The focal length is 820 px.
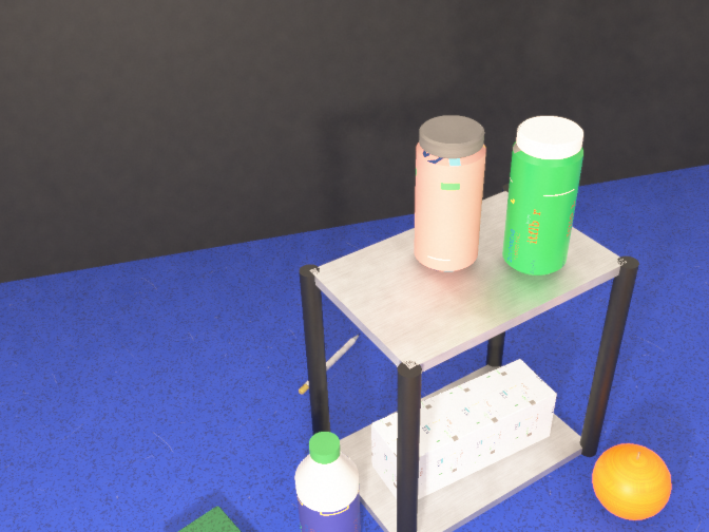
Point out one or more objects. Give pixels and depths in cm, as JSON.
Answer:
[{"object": "jar", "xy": [448, 192], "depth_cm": 74.9}, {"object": "bottle", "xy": [327, 488], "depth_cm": 79.8}, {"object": "box", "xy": [470, 426], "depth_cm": 90.6}, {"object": "pen", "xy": [332, 360], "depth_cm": 110.6}]

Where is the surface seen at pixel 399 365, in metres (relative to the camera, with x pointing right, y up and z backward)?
(0.038, -0.086, -0.708)

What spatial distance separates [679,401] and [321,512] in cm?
50.3

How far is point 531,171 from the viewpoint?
0.73 meters

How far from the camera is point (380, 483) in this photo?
0.94 m

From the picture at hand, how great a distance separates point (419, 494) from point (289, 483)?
152 millimetres

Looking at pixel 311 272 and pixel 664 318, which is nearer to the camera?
pixel 311 272

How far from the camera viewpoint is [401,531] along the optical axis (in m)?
0.83

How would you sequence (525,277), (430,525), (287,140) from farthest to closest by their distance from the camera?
(287,140) > (430,525) > (525,277)

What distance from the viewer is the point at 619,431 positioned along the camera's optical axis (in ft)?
3.30

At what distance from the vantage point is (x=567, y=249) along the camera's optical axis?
0.80 meters

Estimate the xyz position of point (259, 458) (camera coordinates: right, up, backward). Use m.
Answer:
(-0.114, -0.231, -0.985)

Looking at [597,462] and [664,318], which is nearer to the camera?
[597,462]

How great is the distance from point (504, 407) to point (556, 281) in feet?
0.65

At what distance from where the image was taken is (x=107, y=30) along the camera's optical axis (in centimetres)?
109.1

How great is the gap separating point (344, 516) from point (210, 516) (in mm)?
161

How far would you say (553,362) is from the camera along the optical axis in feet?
3.62

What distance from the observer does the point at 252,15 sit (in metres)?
1.13
